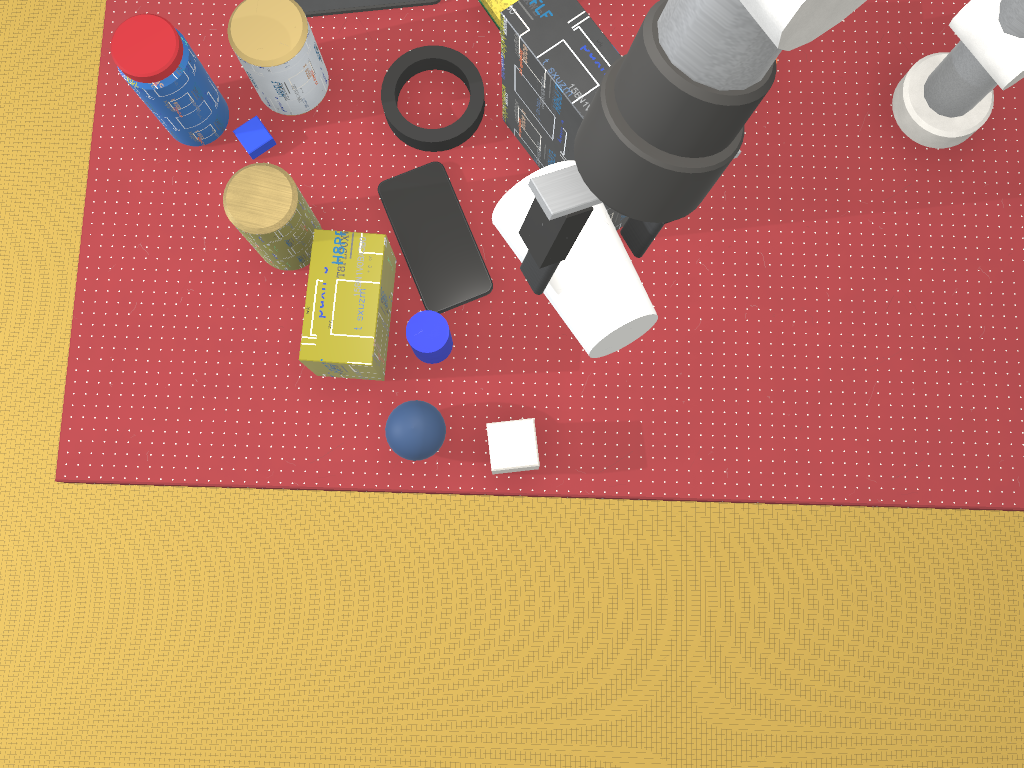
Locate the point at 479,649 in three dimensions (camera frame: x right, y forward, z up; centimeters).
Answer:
(-5.4, 159.4, -44.0)

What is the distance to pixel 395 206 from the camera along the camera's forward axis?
37.76 inches

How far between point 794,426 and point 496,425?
0.291 m

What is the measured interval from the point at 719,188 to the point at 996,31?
0.274 meters

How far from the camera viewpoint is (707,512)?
1.631 metres

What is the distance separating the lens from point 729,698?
5.188 ft

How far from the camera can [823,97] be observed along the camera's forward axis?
3.236 feet

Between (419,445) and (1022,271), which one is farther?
(1022,271)

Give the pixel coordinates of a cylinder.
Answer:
[429,336]

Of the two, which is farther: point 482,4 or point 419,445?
point 482,4

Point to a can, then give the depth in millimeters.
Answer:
(279,54), 876 millimeters

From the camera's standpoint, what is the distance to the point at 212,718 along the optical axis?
157.7 cm

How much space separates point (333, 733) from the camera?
5.161ft

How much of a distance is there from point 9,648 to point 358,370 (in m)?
1.088

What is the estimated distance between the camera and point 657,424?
0.931 m

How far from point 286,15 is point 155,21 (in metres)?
0.115

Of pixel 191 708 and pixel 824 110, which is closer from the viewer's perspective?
pixel 824 110

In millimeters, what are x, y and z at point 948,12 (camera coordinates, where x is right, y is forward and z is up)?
(455, 1002, 387)

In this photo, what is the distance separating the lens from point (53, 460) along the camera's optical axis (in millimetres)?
1647
